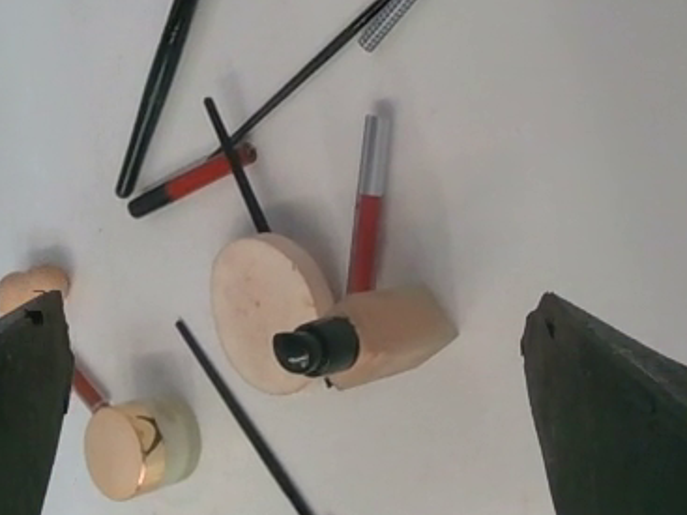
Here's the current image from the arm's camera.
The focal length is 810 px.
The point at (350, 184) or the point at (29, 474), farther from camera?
point at (350, 184)

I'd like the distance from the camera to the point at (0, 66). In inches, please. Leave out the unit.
24.1

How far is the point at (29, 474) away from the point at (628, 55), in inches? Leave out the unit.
11.6

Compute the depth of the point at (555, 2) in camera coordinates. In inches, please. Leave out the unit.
13.9

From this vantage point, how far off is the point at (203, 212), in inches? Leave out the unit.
19.1

